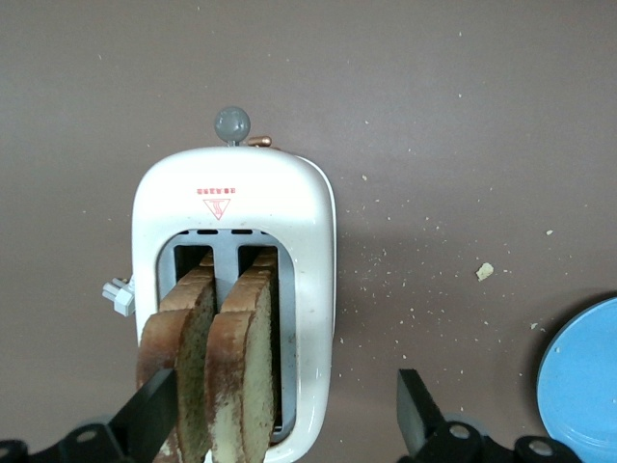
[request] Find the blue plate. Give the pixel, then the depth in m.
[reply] column 583, row 386, 0.39 m
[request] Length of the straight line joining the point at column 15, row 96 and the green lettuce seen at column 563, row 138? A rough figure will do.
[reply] I can't answer that: there isn't a green lettuce in the photo.
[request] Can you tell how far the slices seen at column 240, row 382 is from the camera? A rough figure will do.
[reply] 0.18 m
